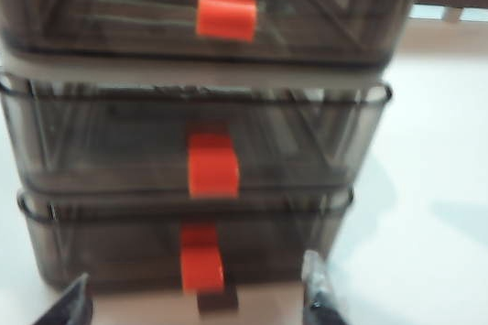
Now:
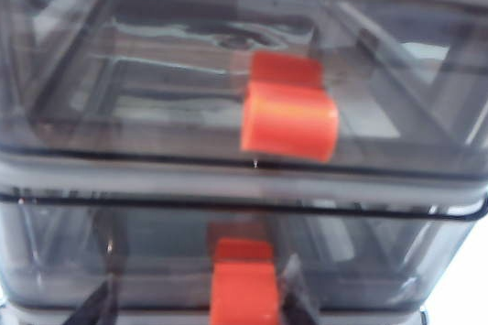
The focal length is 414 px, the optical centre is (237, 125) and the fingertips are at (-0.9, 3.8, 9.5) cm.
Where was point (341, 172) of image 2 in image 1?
[273, 64]
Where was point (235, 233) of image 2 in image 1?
[204, 131]
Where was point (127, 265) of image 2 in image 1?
[126, 158]
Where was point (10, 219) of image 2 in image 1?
[27, 116]
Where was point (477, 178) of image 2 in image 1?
[374, 65]
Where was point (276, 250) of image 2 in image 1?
[237, 144]
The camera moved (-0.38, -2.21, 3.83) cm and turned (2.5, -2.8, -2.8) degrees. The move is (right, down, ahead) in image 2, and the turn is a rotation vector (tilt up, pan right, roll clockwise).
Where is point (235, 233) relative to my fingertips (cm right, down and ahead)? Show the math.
Match in image 1: (204, 131)
Lens distortion: small
Corrected for the turn = (204, 131) rotated by (-2.5, 2.8, 2.8) degrees = (224, 148)
Shift in y = 148 − 233 = -85 px
Pixels from centre = 148 − 125 = 23 px
Depth = (focal length × move down − pixels from centre × move ahead) / shift = (414 × (-2.21) − 23 × 3.83) / (-85) = (-914.94 − 88.09) / (-85) = -1003.03 / (-85) = 11.8 cm
Right of the camera = (x − centre x) × depth / focal length = (235 − 237) × 11.8 / 414 = -0.1 cm
Down from the camera = (y − centre y) × depth / focal length = (233 − 125) × 11.8 / 414 = 3.1 cm
From the fingertips = (right, down, depth) − fingertips = (-0.1, 3.1, 11.8) − (-0.9, 3.8, 9.5) = (0.8, -0.7, 2.3) cm
Would the fingertips close on that exact spot? no
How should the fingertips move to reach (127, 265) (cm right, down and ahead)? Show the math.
Match in image 1: (126, 158)
Lens distortion: small
Corrected for the turn = (126, 158) rotated by (-2.5, 2.8, 2.8) degrees = (145, 171)
Shift in y = 171 − 265 = -94 px
Pixels from centre = 171 − 125 = 46 px
Depth = (focal length × move down − pixels from centre × move ahead) / shift = (414 × (-2.21) − 46 × 3.83) / (-94) = (-914.94 − 176.18) / (-94) = -1091.12 / (-94) = 11.6 cm
Right of the camera = (x − centre x) × depth / focal length = (127 − 237) × 11.6 / 414 = -3.1 cm
Down from the camera = (y − centre y) × depth / focal length = (265 − 125) × 11.6 / 414 = 3.9 cm
From the fingertips = (right, down, depth) − fingertips = (-3.1, 3.9, 11.6) − (-0.9, 3.8, 9.5) = (-2.2, 0.1, 2.1) cm
Would the fingertips close on that exact spot? no
